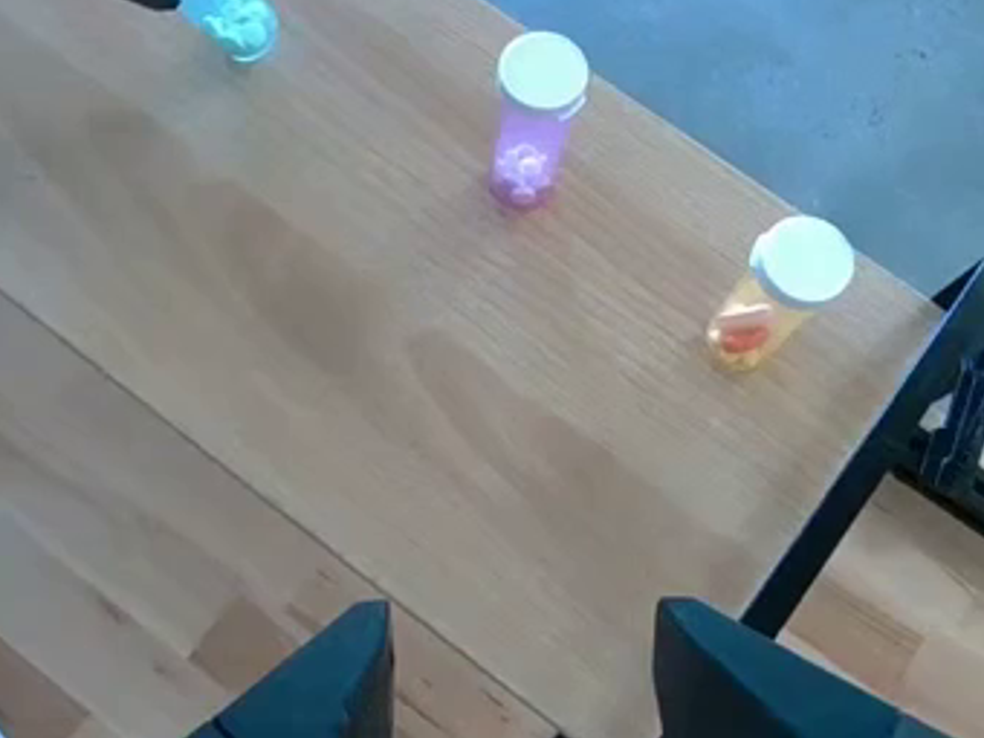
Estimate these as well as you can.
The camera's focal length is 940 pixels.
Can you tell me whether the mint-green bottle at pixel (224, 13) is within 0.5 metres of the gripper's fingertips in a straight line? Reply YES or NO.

YES.

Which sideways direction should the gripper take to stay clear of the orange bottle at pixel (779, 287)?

Left.

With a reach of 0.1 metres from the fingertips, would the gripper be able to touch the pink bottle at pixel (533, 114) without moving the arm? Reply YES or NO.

NO.

